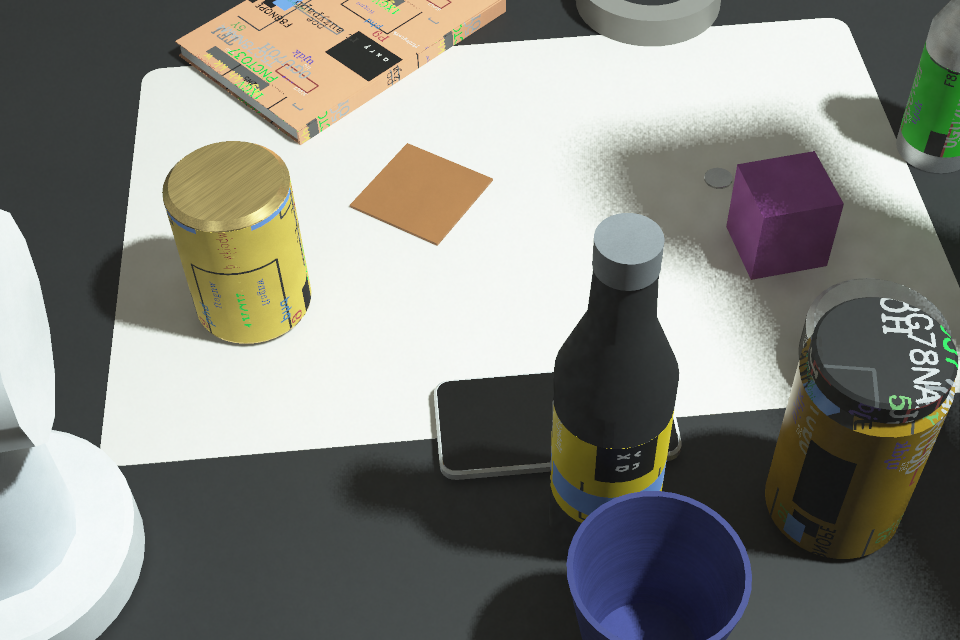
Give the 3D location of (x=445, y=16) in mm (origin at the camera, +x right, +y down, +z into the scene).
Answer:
(-26, -232, 1003)

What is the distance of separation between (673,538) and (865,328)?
141 mm

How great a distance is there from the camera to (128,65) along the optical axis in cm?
99.8

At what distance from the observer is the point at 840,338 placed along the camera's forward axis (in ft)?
2.079

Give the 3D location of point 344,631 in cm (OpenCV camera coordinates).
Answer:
(-7.2, 16.6, 69.7)

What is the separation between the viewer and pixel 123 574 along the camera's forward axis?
695 mm

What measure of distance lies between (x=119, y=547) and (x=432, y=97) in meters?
0.423

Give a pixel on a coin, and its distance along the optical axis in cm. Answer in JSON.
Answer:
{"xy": [718, 178], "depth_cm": 90.3}

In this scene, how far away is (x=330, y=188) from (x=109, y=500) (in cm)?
29.0

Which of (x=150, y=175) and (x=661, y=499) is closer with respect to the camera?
(x=661, y=499)

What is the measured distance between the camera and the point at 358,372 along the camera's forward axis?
806 mm

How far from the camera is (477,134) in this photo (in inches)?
36.99

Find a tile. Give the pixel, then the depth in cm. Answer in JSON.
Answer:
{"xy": [421, 193], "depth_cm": 90.0}

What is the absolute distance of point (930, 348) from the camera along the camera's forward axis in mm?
629

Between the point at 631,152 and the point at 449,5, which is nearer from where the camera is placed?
the point at 631,152

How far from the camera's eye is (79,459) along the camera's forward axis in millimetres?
729

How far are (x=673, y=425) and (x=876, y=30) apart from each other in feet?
1.365

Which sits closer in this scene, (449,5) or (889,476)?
(889,476)

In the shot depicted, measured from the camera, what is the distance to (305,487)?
0.755 metres
